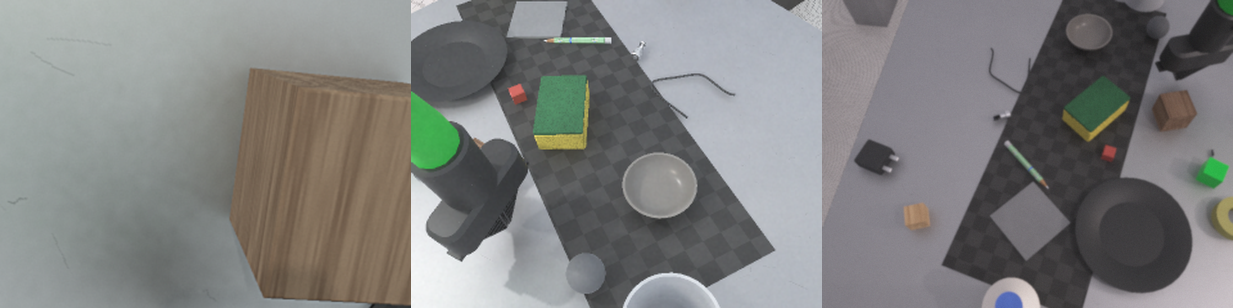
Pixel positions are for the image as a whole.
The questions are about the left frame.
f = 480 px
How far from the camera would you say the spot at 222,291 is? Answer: 16.2 cm
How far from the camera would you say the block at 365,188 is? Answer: 10.5 cm
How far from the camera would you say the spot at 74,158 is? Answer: 14.4 cm
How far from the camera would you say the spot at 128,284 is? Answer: 15.7 cm
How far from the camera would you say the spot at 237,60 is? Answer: 14.3 cm
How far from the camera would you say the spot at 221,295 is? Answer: 16.3 cm
